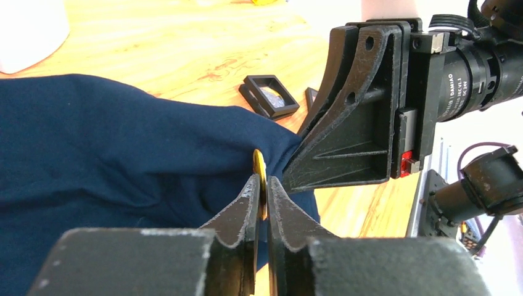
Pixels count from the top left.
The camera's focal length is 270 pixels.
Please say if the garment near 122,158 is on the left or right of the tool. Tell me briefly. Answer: Easy: left.
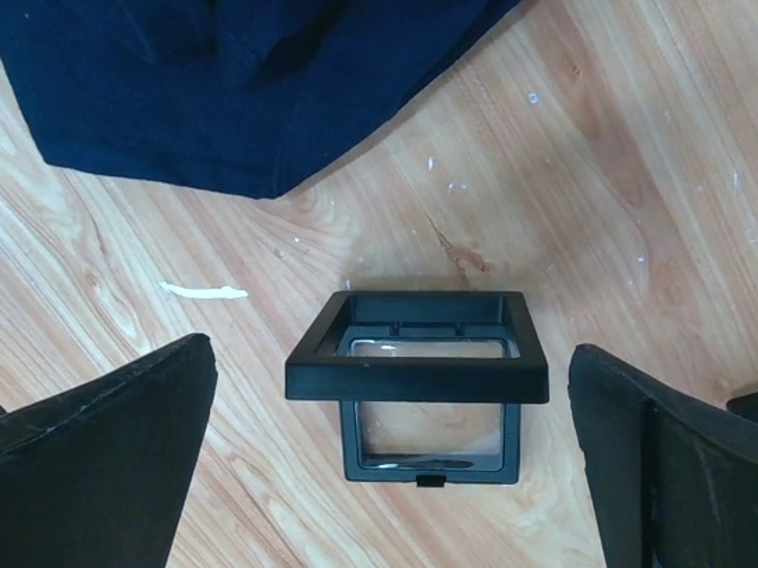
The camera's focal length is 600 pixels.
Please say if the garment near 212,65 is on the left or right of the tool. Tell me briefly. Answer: Easy: left.
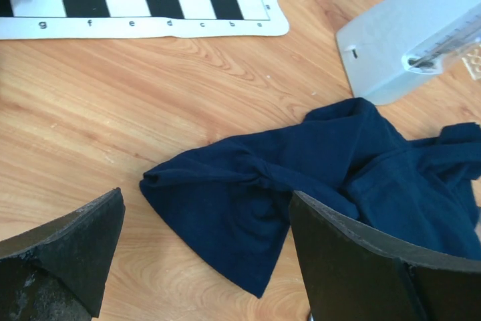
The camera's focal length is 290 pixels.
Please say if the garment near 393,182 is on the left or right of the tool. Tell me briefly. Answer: Easy: right.
